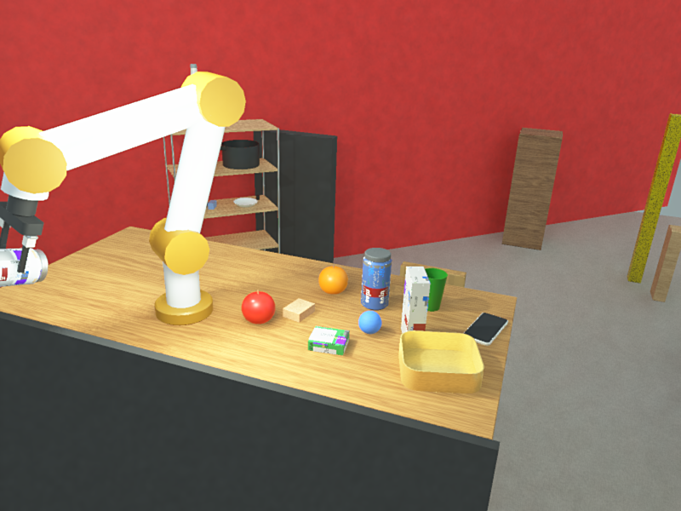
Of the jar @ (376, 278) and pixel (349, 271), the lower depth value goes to the jar @ (376, 278).
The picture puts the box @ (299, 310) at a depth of 143 cm.
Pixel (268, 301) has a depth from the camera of 138 cm.
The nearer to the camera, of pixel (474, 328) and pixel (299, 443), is pixel (299, 443).
